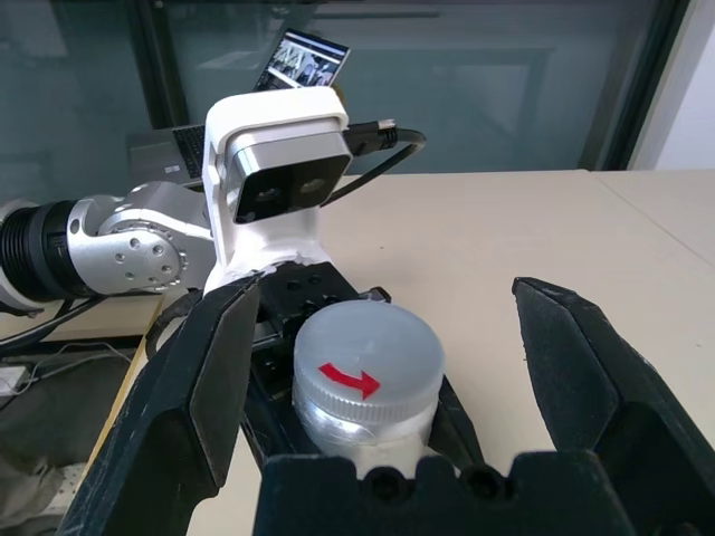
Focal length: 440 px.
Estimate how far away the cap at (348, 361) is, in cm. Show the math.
Physical span ≈ 4.4 cm
Edges: (294, 361), (442, 361)
Span in pixels = 442 - 294 = 148 px
Distance from the camera = focal length · physical span / span in pixels = 440 · 4.4 / 148 = 13.1 cm
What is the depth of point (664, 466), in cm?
6.8
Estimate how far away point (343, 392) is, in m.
0.119
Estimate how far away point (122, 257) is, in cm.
22.9
